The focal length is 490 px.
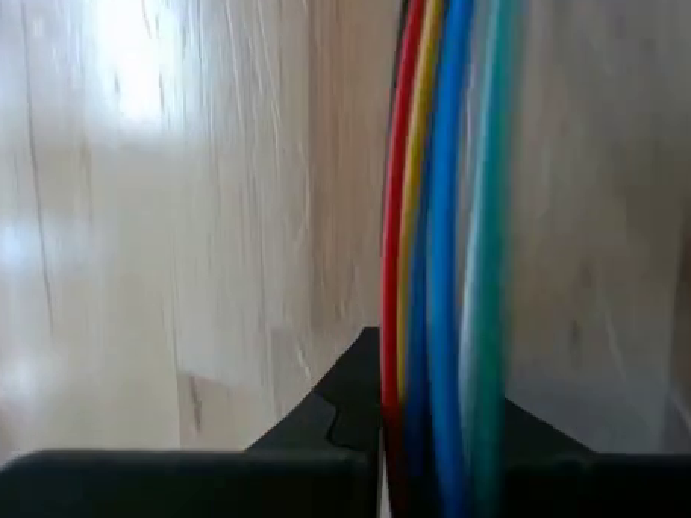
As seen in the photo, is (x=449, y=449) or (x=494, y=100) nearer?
(x=449, y=449)

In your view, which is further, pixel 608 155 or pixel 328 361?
pixel 328 361

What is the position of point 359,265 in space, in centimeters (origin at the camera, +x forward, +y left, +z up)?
(11.0, -0.3, -0.2)

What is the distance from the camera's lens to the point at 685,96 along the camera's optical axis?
72mm

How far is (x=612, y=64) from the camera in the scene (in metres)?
0.08

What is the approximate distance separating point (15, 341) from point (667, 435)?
0.855 feet

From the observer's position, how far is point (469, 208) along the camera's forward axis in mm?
92

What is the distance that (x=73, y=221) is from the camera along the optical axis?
0.18 meters

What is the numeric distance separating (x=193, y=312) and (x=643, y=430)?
0.12 m

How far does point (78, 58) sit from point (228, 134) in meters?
0.08

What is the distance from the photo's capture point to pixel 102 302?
178mm

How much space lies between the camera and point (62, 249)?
18.9cm

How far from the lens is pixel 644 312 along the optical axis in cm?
7.9

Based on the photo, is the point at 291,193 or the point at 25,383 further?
the point at 25,383

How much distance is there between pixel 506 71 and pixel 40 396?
0.788 feet

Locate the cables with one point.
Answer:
(447, 171)

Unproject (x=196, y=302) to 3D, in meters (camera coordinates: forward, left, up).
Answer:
(0.145, 0.044, -0.013)

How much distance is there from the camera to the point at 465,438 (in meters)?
0.06
